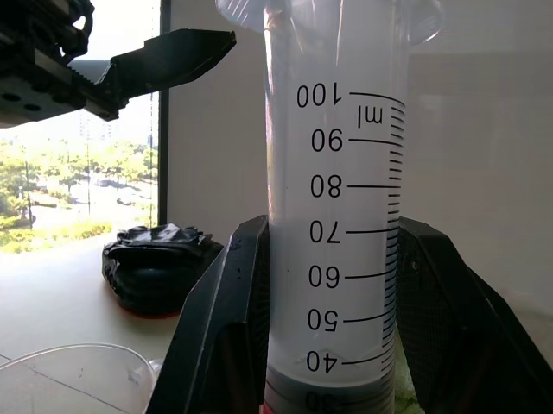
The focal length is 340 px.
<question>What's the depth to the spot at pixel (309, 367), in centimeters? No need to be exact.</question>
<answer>8cm</answer>
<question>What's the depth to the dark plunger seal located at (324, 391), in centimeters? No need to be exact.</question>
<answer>8cm</answer>
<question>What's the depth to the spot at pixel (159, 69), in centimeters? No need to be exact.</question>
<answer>17cm</answer>
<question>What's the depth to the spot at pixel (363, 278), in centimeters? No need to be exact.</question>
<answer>8cm</answer>
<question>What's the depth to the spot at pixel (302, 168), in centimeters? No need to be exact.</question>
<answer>8cm</answer>
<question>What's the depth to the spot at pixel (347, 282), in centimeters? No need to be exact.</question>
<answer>8cm</answer>
